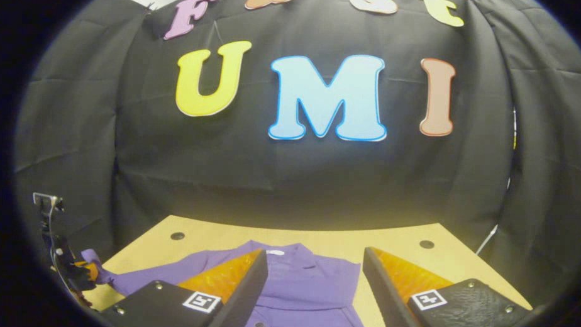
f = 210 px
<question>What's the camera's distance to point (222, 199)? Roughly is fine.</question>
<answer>Around 67 cm.</answer>
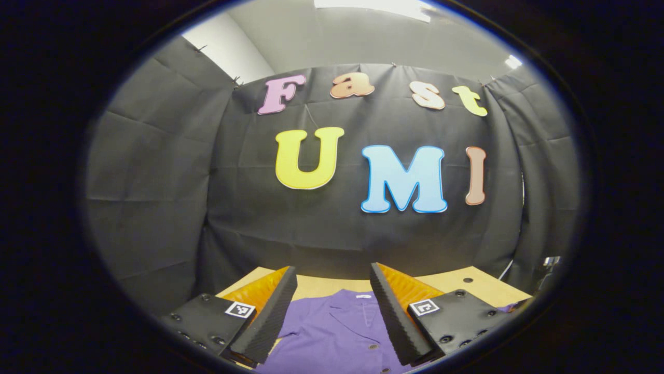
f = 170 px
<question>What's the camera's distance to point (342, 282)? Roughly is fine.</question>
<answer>Around 67 cm.</answer>
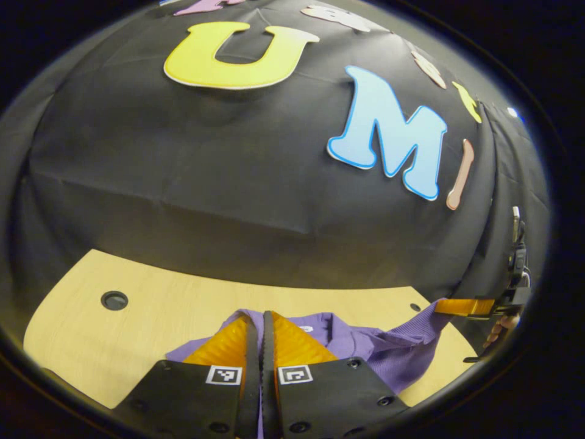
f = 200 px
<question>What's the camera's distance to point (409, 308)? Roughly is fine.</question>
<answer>Around 54 cm.</answer>
